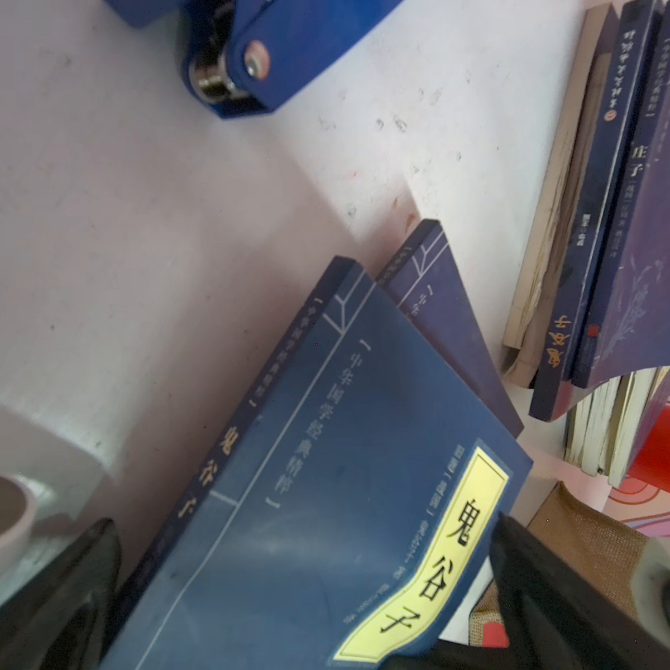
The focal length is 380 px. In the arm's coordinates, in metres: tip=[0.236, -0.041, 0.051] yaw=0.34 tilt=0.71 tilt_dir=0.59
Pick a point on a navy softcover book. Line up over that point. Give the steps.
Navy softcover book: at (420, 280)
Going straight down, the gripper lands at: (270, 508)
Offset right in the picture: about 0.072 m
Offset up in the picture: about 0.052 m
Picture right, in the arm's axes = (cos(yaw), sin(yaw)) = (cos(0.34), sin(0.34)) = (0.943, 0.333)
Picture up, in the arm's axes = (-sin(yaw), cos(yaw)) = (-0.333, 0.943)
Move = offset right * picture right + offset up * picture up = 0.072 * (0.943, 0.333) + 0.052 * (-0.333, 0.943) = (0.051, 0.073) m
New position = tip + move = (0.236, -0.041) + (0.051, 0.073) = (0.287, 0.032) m
Length of the move = sqrt(0.051^2 + 0.073^2) = 0.089 m
Already lined up (within 0.02 m)? 0.089 >= 0.02, so no
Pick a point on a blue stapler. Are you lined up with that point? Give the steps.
Blue stapler: at (261, 45)
Going straight down, the gripper lands at: (270, 508)
Offset right in the picture: about 0.001 m
Offset up in the picture: about 0.105 m
Picture right, in the arm's axes = (cos(yaw), sin(yaw)) = (cos(0.34), sin(0.34)) = (0.943, 0.333)
Picture up, in the arm's axes = (-sin(yaw), cos(yaw)) = (-0.333, 0.943)
Move = offset right * picture right + offset up * picture up = 0.001 * (0.943, 0.333) + 0.105 * (-0.333, 0.943) = (-0.034, 0.099) m
New position = tip + move = (0.236, -0.041) + (-0.034, 0.099) = (0.202, 0.058) m
Length of the move = sqrt((-0.034)^2 + 0.099^2) = 0.105 m
Lined up (within 0.02 m)? 0.105 >= 0.02, so no
